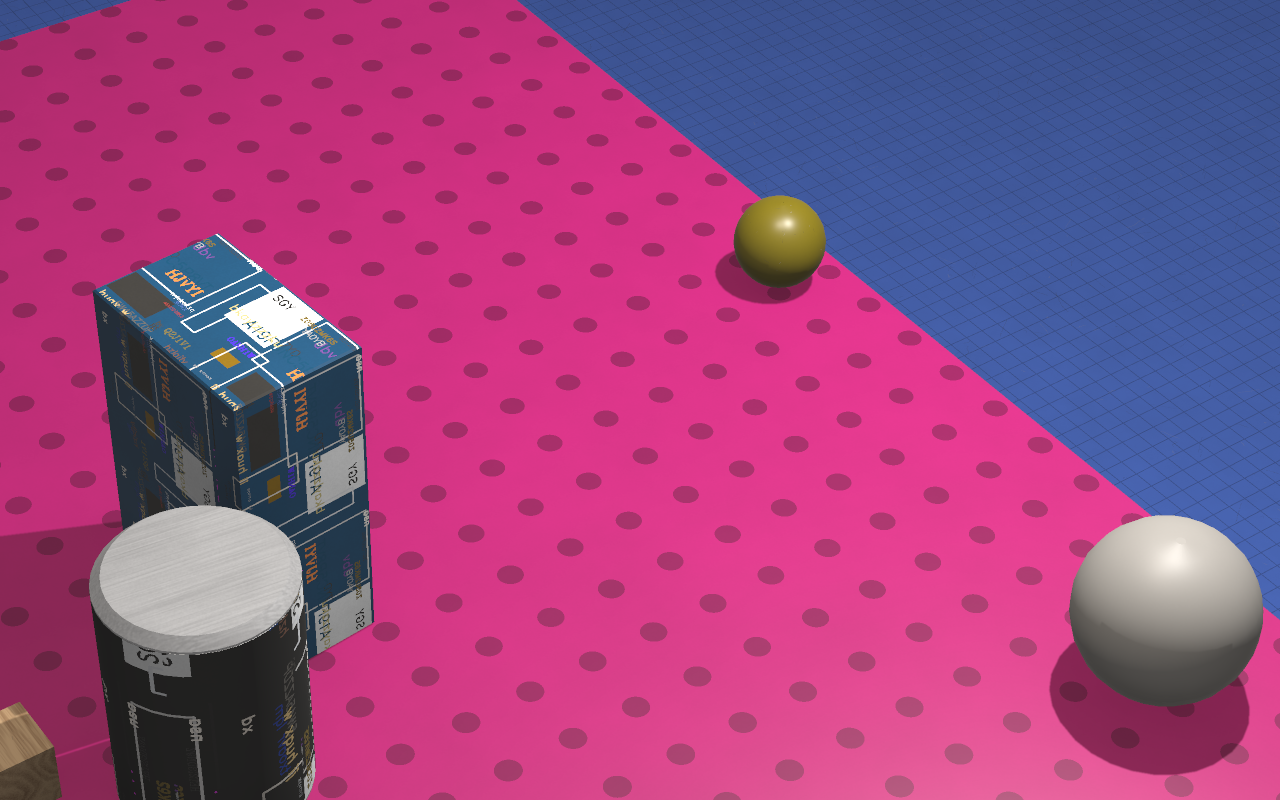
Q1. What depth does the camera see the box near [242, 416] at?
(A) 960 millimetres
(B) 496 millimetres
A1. A

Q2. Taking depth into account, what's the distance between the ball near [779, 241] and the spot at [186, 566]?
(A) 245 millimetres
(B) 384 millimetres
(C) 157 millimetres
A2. B

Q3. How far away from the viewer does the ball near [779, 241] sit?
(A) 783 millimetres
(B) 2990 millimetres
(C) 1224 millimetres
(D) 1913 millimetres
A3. C

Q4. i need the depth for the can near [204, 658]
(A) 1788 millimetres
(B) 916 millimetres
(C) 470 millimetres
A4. B

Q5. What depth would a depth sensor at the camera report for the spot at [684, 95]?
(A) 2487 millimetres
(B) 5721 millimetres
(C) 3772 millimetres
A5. A

